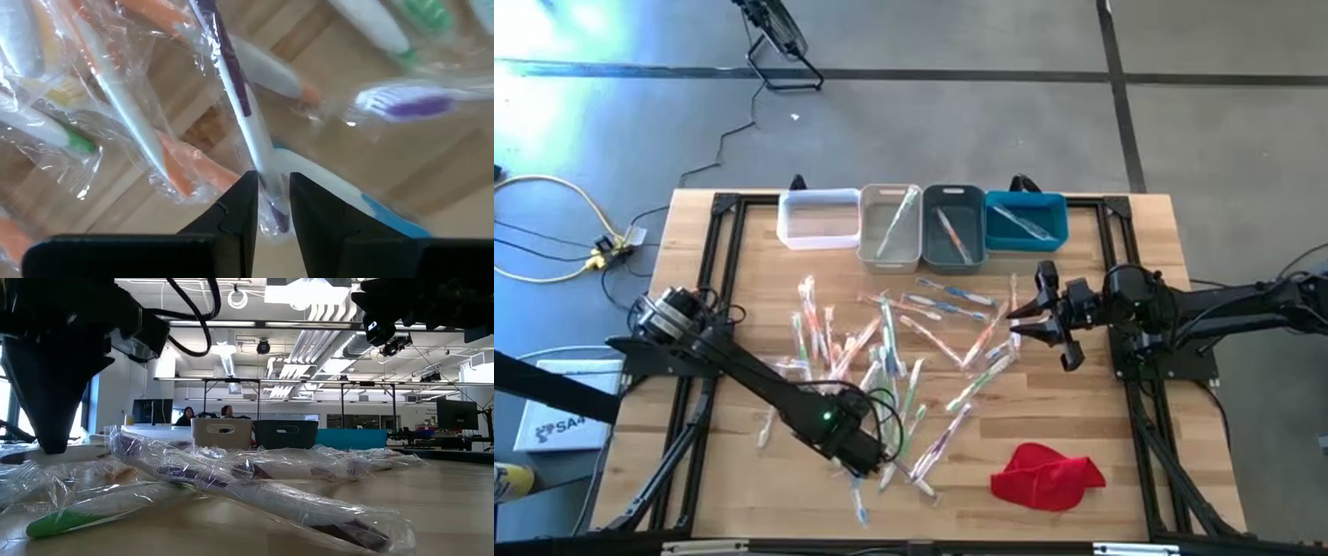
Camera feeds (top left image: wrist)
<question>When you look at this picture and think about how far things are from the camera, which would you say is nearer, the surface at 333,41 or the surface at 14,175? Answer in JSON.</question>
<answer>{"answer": "surface at 333,41"}</answer>
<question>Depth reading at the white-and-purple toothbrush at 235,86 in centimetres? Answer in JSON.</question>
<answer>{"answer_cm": 11.2}</answer>
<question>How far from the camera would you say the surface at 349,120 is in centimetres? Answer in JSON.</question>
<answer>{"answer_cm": 12.3}</answer>
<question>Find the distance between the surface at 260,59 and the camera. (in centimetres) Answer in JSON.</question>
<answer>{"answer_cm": 11.3}</answer>
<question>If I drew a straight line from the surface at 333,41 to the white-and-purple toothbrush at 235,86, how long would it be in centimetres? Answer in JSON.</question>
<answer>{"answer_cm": 4.8}</answer>
